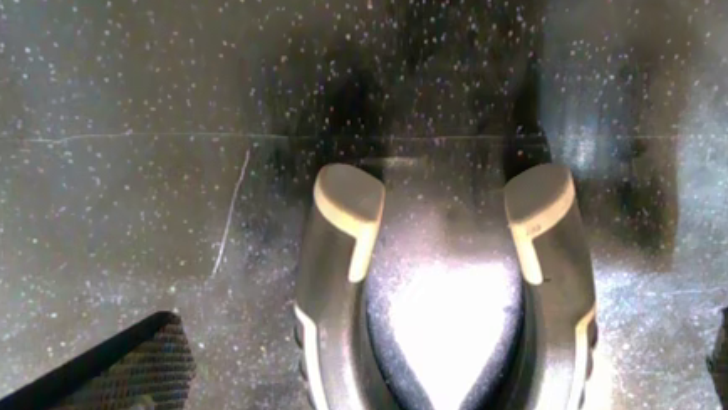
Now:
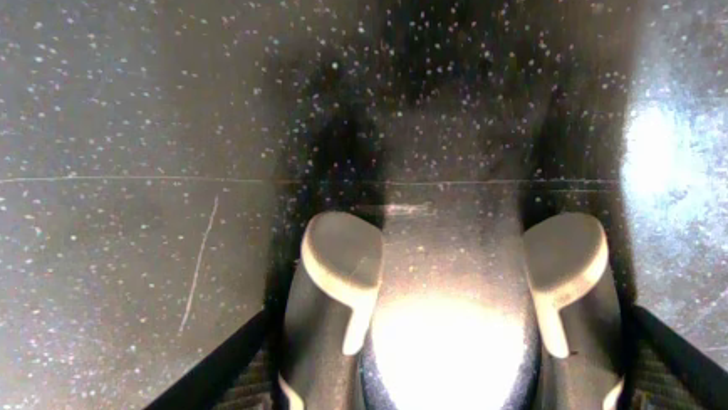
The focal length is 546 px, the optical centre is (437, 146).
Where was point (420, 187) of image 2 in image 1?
[419, 142]
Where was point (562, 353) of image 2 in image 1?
[537, 280]
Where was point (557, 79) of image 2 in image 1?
[532, 47]
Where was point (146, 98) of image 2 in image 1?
[193, 65]
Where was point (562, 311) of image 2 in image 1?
[535, 240]
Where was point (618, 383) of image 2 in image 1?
[588, 312]
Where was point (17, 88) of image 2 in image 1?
[89, 57]
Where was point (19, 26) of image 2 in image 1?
[93, 5]
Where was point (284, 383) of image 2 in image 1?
[300, 312]
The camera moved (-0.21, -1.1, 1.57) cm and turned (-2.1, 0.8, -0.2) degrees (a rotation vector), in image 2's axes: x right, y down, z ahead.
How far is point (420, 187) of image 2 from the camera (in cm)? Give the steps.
Same point in image 1: (419, 142)
Lens distortion: small
Without the rotation = (419, 142) rotated by (2.1, -0.8, 0.2) degrees = (411, 122)
Parallax in y = 122 − 187 = -65 px
Pixels from centre = 122 − 146 = -24 px
Depth = (focal length × move down − pixels from centre × move ahead) / parallax = (546 × (-1.1) − (-24) × 1.57) / (-65) = (-600.6 − (-37.68)) / (-65) = -562.92 / (-65) = 8.7 cm
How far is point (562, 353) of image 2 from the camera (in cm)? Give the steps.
Same point in image 1: (537, 280)
Lens distortion: small
Without the rotation = (537, 280) rotated by (2.1, -0.8, 0.2) degrees = (528, 259)
Parallax in y = 259 − 353 = -94 px
Pixels from centre = 259 − 146 = 113 px
Depth = (focal length × move down − pixels from centre × move ahead) / parallax = (546 × (-1.1) − 113 × 1.57) / (-94) = (-600.6 − 177.41) / (-94) = -778.01 / (-94) = 8.3 cm
